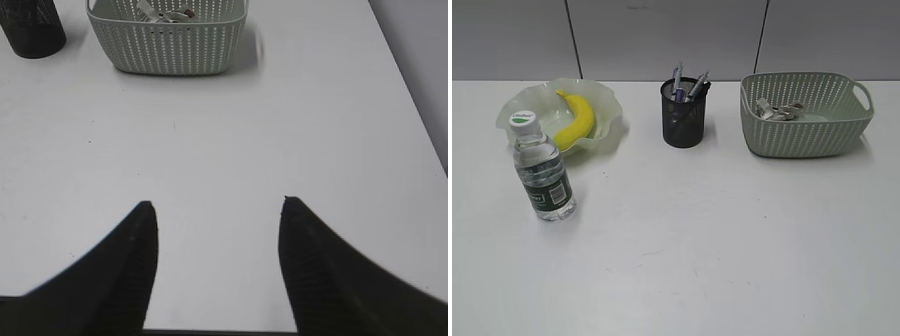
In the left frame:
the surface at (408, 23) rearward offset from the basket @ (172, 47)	0.10 m
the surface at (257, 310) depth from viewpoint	0.32 m
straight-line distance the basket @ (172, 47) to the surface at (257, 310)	0.32 m
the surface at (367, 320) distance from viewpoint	0.06 m
